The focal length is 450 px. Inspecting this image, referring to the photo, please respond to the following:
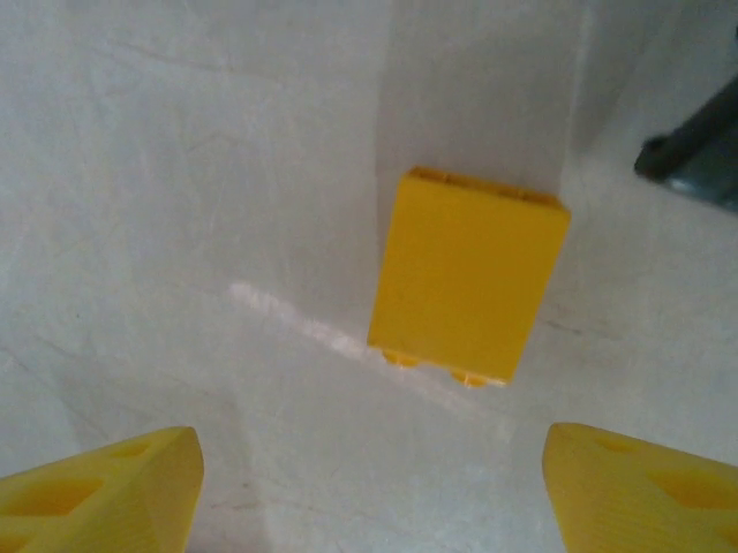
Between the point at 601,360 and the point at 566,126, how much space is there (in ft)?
0.175

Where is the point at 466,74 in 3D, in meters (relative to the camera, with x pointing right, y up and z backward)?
(0.020, 0.041, -0.090)

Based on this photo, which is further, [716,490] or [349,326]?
[349,326]

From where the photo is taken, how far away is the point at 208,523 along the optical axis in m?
0.158

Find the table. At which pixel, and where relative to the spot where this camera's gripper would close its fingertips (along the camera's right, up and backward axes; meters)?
(174, 173), offset (-0.049, 0.061, -0.020)

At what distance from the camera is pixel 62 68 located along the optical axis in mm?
110

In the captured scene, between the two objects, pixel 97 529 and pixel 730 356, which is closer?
pixel 97 529

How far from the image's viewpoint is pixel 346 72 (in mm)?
95

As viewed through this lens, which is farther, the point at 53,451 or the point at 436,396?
the point at 53,451

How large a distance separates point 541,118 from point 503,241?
2.7 centimetres

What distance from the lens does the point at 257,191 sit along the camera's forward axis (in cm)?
10.9

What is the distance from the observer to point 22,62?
0.366 feet

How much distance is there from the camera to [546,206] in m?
0.082

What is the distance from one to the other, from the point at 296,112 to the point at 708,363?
10.6 centimetres

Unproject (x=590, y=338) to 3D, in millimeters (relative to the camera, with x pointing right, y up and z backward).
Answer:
(52, -14, -103)

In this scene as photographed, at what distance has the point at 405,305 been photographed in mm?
94

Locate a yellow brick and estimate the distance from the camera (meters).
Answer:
(467,278), 0.088 meters

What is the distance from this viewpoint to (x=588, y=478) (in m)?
0.076

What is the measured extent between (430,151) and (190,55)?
0.191 ft
